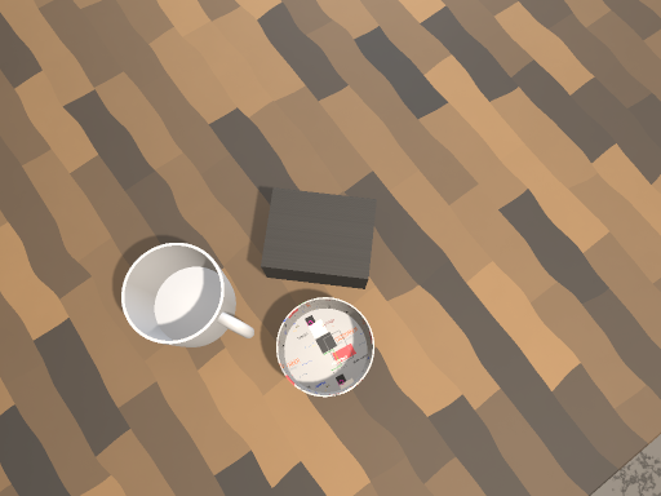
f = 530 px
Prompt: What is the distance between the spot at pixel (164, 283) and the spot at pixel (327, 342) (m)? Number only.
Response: 0.161

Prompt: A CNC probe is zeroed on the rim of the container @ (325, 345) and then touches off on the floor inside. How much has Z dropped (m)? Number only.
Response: 0.042

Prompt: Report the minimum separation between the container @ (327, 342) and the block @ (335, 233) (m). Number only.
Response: 0.020

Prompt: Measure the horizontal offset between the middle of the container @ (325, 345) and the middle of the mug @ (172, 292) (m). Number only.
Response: 0.128

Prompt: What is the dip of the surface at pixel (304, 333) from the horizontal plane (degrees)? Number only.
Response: 0

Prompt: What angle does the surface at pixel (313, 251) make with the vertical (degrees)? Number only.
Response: 90

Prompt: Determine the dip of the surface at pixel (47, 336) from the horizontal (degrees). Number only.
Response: 0

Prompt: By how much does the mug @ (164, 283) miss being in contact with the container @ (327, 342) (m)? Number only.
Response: 0.021

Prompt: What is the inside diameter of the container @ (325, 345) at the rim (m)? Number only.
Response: 0.078

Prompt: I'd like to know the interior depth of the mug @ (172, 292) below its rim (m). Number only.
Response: 0.067

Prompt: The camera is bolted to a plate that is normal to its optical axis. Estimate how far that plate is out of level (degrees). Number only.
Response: 15

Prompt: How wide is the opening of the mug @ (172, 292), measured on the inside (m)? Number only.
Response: 0.077

